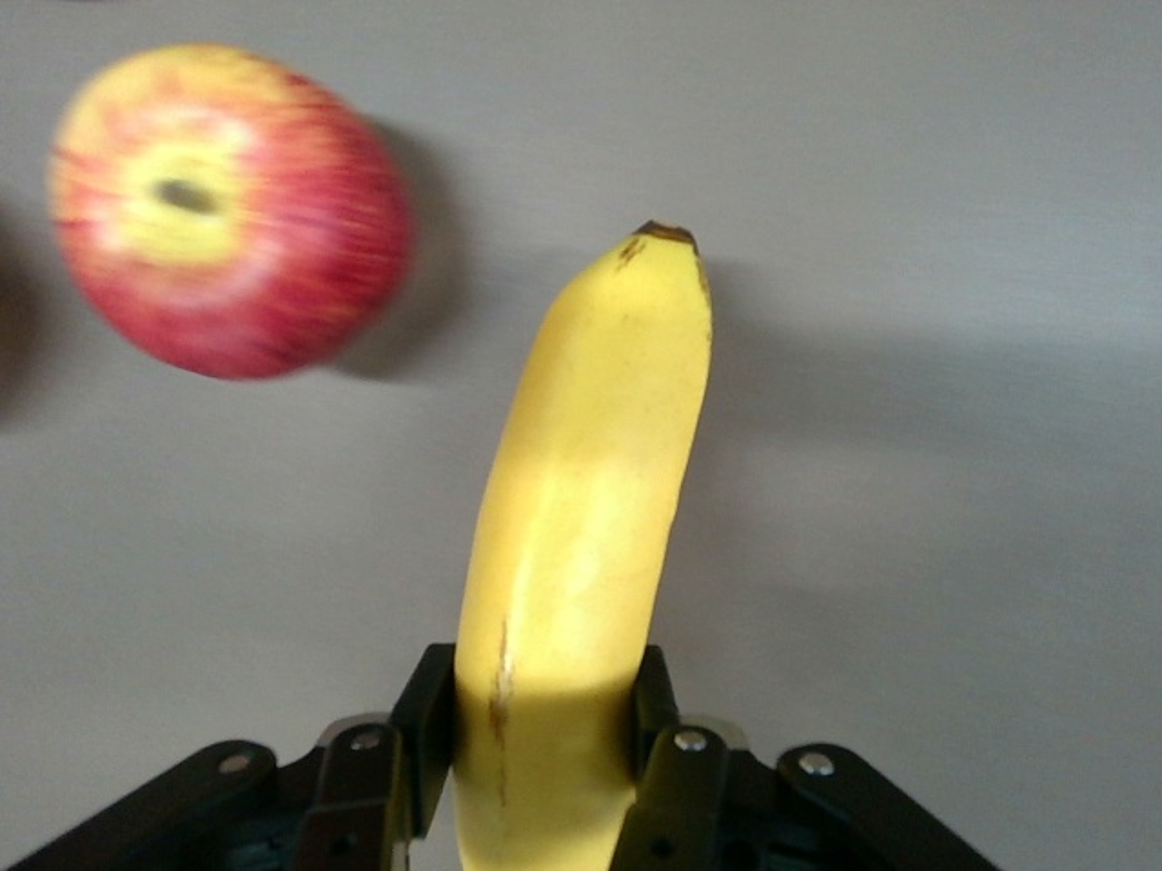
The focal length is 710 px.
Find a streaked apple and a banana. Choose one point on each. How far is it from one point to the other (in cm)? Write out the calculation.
Streaked apple: pixel (227, 207), depth ≈ 14.3 cm
Banana: pixel (581, 492), depth ≈ 12.8 cm
Offset in the image plane ≈ 9.3 cm
Depth offset = 14.3 - 12.8 = 1.5 cm
Distance = √(offset in the image plane² + depth offset²) = √(9.3² + 1.5²) = 9.4 cm
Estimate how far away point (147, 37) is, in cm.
19.9
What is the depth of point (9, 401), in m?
0.22
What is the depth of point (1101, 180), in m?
0.19
